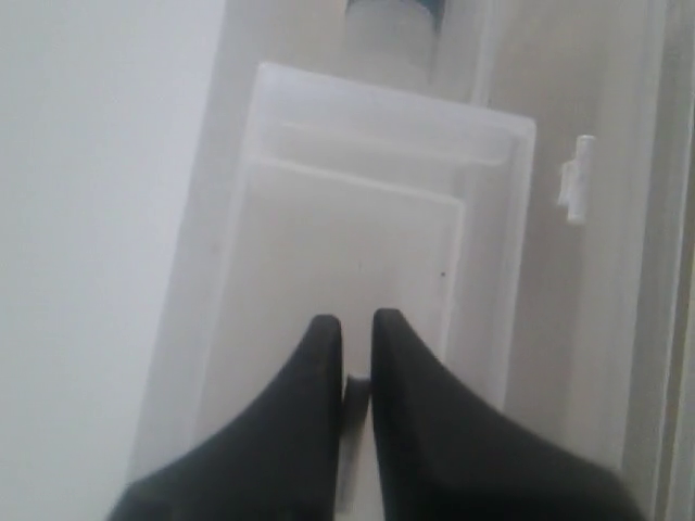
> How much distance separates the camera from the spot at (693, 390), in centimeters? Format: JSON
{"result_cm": 18.0}
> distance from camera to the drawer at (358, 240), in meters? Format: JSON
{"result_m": 0.188}
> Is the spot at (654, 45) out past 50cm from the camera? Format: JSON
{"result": false}
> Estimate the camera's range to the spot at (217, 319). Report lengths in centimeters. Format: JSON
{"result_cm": 17.6}
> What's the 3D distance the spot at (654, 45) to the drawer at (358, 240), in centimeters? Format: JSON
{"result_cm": 15.8}
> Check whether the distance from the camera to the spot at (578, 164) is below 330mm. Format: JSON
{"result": true}
